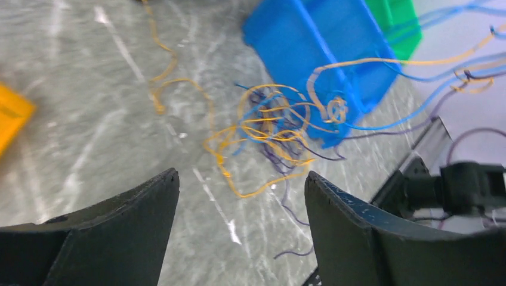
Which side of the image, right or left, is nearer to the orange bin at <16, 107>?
left
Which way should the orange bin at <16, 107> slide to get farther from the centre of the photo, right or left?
left
